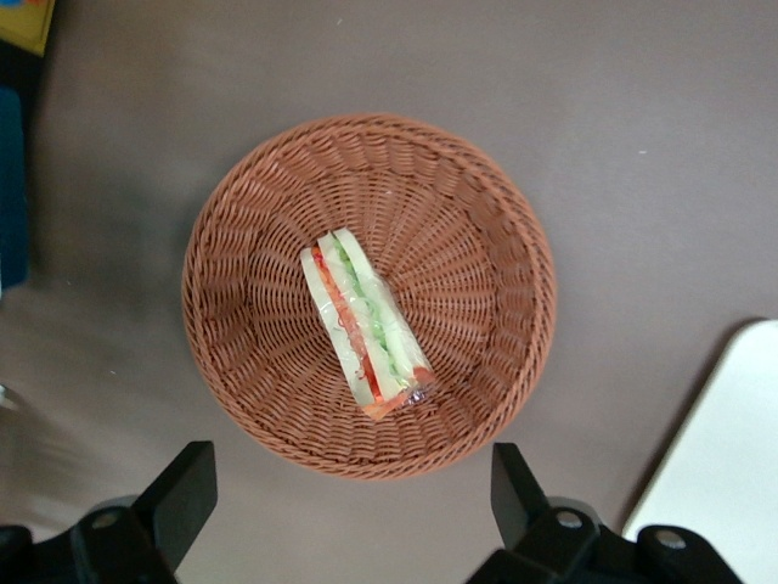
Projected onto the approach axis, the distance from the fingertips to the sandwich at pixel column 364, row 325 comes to 17 centimetres.
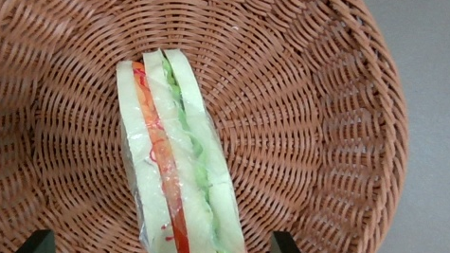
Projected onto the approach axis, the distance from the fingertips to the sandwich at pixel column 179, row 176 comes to 3 centimetres.
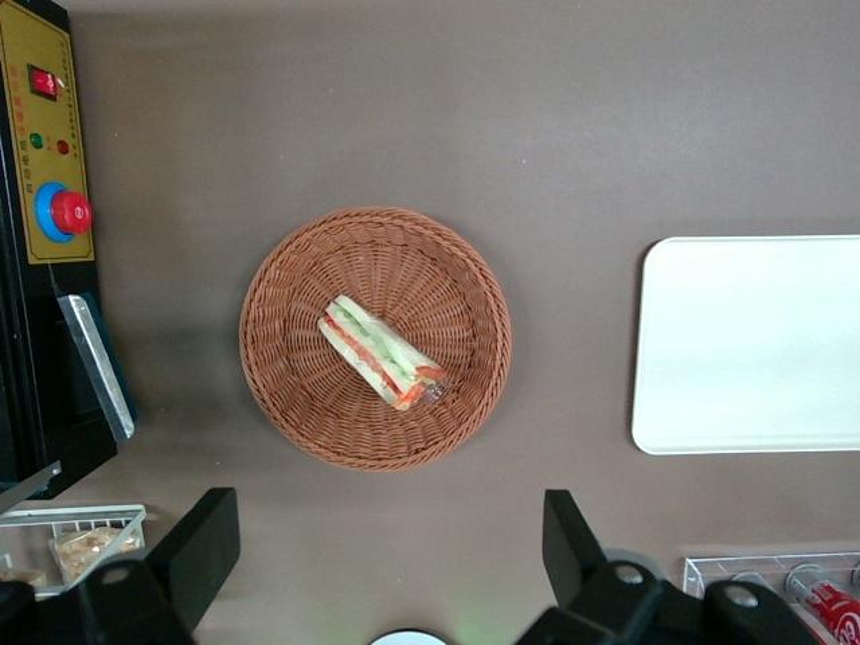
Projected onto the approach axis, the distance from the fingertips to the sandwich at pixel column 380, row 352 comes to 36 centimetres.
